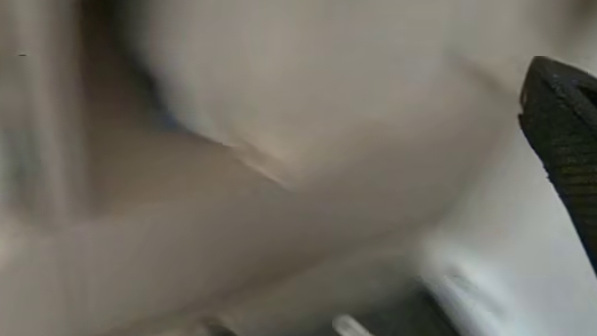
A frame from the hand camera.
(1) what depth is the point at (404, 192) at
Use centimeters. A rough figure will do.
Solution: 109 cm.
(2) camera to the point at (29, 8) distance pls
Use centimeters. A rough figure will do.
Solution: 52 cm.
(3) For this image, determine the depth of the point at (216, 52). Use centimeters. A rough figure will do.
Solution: 77 cm.
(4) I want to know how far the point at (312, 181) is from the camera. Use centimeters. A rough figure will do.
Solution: 94 cm.
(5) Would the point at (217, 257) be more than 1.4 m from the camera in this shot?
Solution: Nope.
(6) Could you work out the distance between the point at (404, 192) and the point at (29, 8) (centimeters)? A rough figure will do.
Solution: 68 cm.
